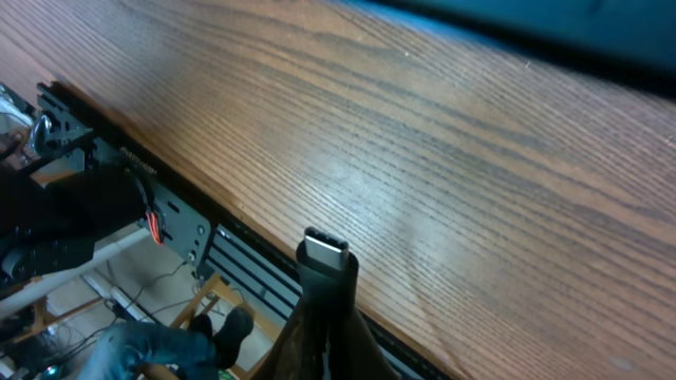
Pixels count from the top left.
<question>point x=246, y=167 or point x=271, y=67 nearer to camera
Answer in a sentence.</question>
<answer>Of point x=246, y=167 and point x=271, y=67, the shallower in depth is point x=271, y=67.</answer>
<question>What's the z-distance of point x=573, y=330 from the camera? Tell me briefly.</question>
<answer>The depth of point x=573, y=330 is 23.8 centimeters.</answer>
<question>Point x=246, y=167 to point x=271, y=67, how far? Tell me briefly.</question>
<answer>From point x=246, y=167 to point x=271, y=67 it is 9.3 centimeters.</answer>
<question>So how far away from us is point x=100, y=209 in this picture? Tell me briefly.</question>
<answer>The distance from the camera to point x=100, y=209 is 29.1 centimeters.</answer>
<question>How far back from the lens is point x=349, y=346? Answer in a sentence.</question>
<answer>The distance between the camera and point x=349, y=346 comes out to 6.6 centimeters.</answer>
